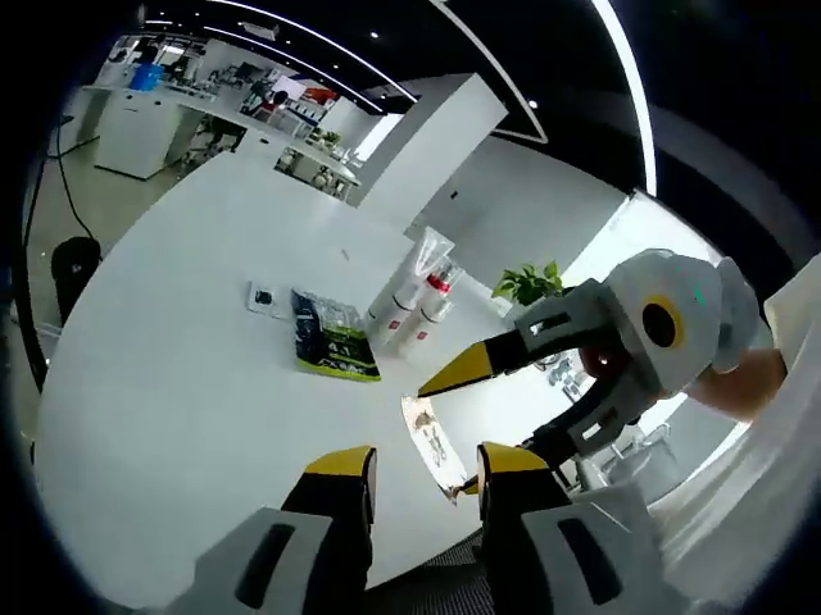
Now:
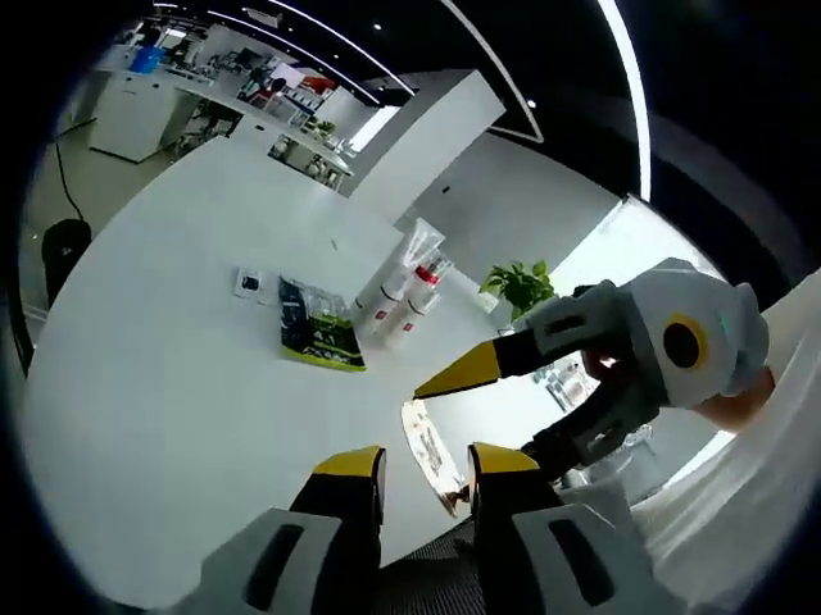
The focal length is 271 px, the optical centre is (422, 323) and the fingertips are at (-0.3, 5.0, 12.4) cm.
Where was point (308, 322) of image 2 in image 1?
[322, 334]
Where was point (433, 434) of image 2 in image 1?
[439, 433]
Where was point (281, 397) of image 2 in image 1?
[297, 409]
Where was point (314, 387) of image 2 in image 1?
[329, 398]
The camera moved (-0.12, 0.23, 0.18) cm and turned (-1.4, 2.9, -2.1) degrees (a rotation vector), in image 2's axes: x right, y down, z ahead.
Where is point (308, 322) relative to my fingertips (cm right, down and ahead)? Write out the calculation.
In image 1: (322, 334)
Lens distortion: small
Without the rotation = (322, 334) rotated by (1.4, -2.9, 2.1) degrees = (306, 324)
Disparity in x = 306 - 308 = -2 px, too small to triangulate
Depth: about 32.7 cm
Right of the camera: about -14.7 cm
Down from the camera: about -0.1 cm
From the fingertips = (right, down, depth) - fingertips = (-14.7, -0.1, 32.7) - (-0.3, 5.0, 12.4) = (-14.4, -5.1, 20.3) cm
Between the fingers? no
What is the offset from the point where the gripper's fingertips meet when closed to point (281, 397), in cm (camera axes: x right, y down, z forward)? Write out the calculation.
In image 1: (297, 409)
Lens distortion: too large to triangulate
Depth: about 22.4 cm
Right of the camera: about -13.3 cm
Down from the camera: about 7.0 cm
From the fingertips = (right, down, depth) - fingertips = (-13.3, 7.0, 22.4) - (-0.3, 5.0, 12.4) = (-13.0, 2.0, 10.0) cm
Between the fingers? no
